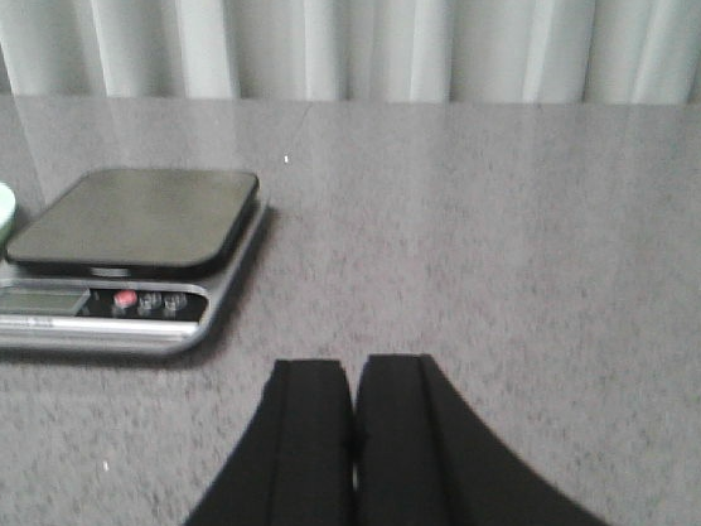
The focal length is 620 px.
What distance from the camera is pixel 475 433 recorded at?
8.6 cm

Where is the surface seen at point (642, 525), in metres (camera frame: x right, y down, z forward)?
(0.116, 0.104, 0.256)

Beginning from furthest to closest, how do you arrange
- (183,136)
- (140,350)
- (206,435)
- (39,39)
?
(39,39), (183,136), (140,350), (206,435)

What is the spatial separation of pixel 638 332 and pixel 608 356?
32mm

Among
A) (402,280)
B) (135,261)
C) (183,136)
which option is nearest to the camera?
(135,261)

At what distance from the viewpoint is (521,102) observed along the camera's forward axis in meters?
0.757

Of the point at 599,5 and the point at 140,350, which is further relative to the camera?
the point at 599,5

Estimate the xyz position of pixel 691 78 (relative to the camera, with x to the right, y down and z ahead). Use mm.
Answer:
(393, -213, 721)

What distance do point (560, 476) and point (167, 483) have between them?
170 mm

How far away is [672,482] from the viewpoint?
27.3 cm

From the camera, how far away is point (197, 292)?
361 millimetres

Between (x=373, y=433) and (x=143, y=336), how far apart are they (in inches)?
10.46

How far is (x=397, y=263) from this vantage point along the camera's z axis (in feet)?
1.399

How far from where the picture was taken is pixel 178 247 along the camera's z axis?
1.245 feet

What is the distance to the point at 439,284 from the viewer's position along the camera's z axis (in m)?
0.403

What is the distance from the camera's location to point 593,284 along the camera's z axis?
401 mm

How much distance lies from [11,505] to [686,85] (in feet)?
2.512

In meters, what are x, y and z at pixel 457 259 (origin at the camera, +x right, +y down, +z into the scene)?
(0.074, -0.003, 0.430)

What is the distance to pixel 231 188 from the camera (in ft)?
1.473

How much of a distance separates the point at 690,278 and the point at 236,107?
51.9cm

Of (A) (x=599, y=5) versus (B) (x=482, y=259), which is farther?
(A) (x=599, y=5)

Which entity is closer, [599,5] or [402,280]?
[402,280]

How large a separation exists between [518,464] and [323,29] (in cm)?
71.1
